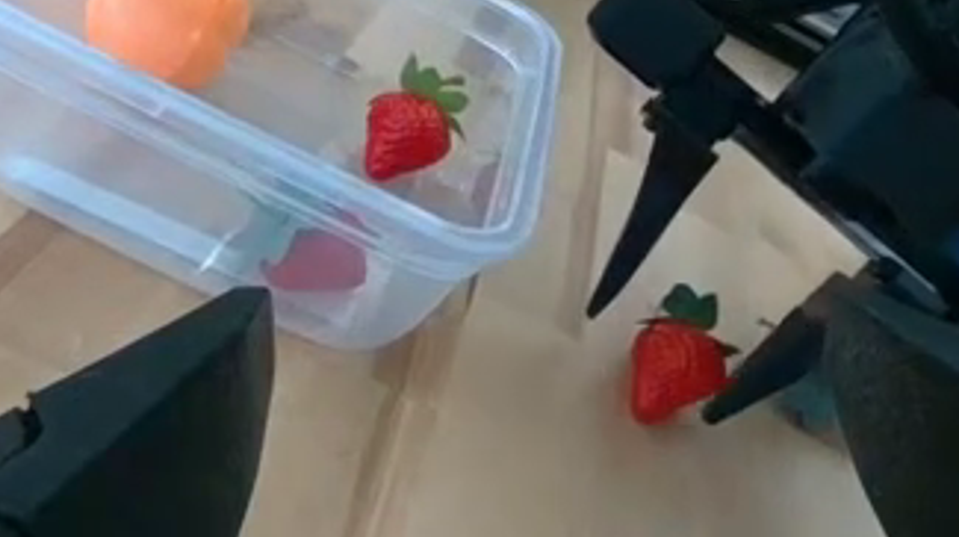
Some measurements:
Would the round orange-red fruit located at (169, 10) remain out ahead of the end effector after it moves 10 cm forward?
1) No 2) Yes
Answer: 2)
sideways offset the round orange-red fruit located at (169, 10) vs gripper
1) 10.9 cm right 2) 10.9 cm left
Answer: 2)
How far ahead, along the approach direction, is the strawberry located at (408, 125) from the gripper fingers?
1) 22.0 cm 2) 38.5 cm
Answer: 1)
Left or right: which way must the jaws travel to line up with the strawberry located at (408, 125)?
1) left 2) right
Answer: 1)
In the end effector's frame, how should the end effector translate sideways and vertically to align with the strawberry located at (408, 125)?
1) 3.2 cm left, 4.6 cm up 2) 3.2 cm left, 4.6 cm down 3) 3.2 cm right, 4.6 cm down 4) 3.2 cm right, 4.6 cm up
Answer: 2)
